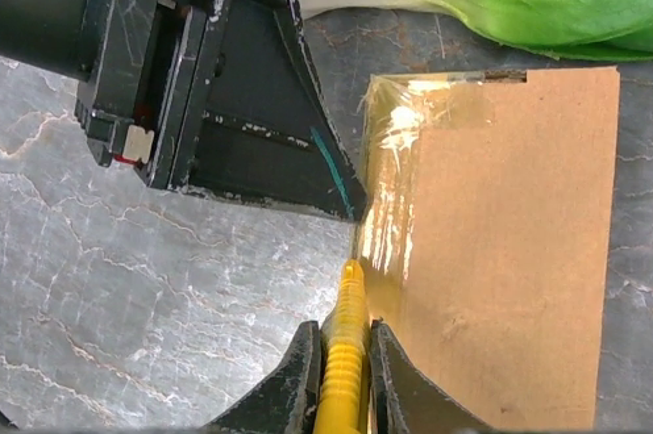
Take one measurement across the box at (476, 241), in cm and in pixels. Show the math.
Real size ~ 9.2 cm
Endpoints: (357, 232), (606, 252)
Apparent size = sqrt((606 - 357)**2 + (252 - 232)**2) = 250 px
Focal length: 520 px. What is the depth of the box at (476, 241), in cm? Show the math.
Distance = focal length * real size / apparent size = 520 * 9.2 / 250 = 19.1 cm
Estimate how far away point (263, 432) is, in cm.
7.7
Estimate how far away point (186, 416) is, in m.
0.278
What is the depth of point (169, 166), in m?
0.145
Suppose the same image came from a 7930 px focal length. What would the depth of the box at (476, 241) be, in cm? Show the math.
Distance = focal length * real size / apparent size = 7930 * 9.2 / 250 = 291.8 cm
